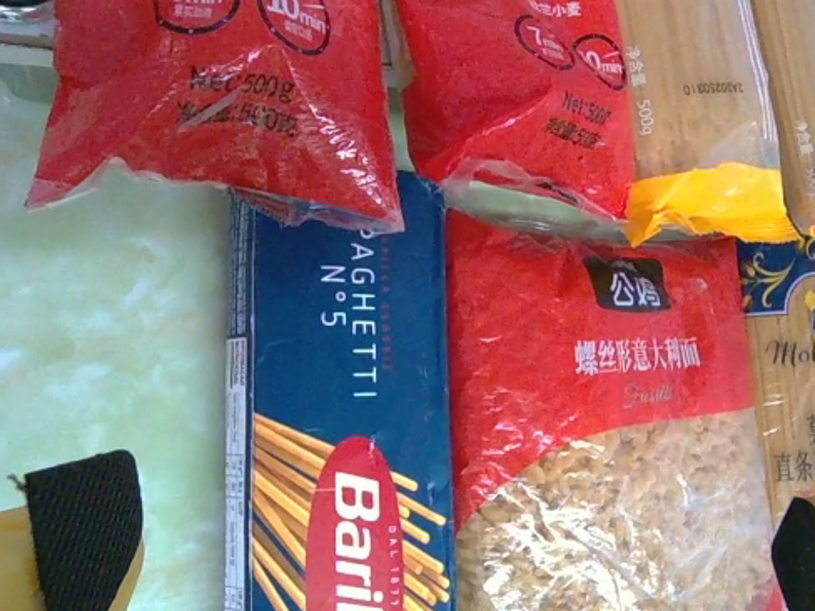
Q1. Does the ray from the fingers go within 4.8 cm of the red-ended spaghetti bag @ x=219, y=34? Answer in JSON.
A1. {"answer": false}

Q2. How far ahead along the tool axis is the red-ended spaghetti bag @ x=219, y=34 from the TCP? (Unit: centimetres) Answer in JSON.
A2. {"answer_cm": 8.2}

